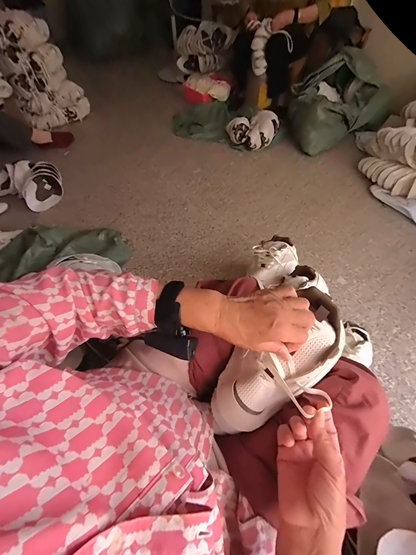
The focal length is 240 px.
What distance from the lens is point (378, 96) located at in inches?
54.98

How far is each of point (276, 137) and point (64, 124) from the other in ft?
4.281

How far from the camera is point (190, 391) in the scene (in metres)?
0.404

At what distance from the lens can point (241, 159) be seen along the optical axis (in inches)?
56.70

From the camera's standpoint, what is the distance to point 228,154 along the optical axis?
1453mm

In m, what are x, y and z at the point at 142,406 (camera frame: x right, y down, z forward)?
(-0.080, 0.156, 0.292)

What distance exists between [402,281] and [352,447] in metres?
0.908

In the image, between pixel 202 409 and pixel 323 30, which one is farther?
pixel 323 30

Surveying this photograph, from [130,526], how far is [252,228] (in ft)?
3.525

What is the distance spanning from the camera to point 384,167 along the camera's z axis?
1213mm

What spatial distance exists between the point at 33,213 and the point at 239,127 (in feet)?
3.934

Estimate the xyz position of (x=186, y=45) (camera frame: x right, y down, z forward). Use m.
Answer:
(-0.155, -1.631, 1.702)

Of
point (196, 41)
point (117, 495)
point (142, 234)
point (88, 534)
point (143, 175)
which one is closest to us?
point (88, 534)

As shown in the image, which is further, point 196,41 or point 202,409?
point 196,41

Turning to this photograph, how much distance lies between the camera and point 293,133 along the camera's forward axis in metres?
1.471

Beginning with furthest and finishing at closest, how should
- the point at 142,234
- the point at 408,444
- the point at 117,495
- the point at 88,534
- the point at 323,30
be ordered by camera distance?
the point at 323,30 > the point at 142,234 > the point at 408,444 > the point at 117,495 > the point at 88,534

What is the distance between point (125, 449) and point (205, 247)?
908 mm

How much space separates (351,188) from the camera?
1301mm

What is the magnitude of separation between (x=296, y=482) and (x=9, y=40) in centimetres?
175.4

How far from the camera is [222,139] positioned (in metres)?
1.511

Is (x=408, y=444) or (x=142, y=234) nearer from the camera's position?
(x=408, y=444)

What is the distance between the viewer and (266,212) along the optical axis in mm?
1195

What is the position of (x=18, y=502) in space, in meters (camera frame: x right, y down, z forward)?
(-0.121, 0.143, 0.154)
